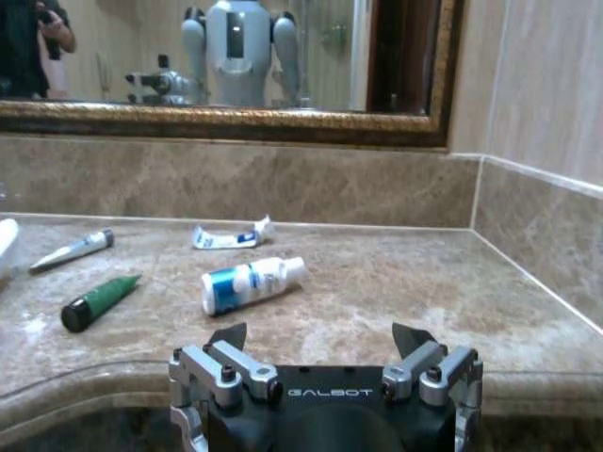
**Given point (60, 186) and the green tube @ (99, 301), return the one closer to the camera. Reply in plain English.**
The green tube @ (99, 301), by the look of it.

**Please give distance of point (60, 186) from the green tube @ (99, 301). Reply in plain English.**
Close to 0.415 metres.

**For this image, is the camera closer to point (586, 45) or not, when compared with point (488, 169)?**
yes

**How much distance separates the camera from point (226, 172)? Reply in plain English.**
It's about 0.644 metres away.

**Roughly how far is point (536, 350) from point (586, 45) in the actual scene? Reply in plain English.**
It's about 0.335 metres.

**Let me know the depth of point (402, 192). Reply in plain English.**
0.651 metres, roughly.

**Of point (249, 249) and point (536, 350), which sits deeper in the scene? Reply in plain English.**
I think point (249, 249).

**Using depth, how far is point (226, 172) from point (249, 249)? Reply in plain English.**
approx 0.160 metres

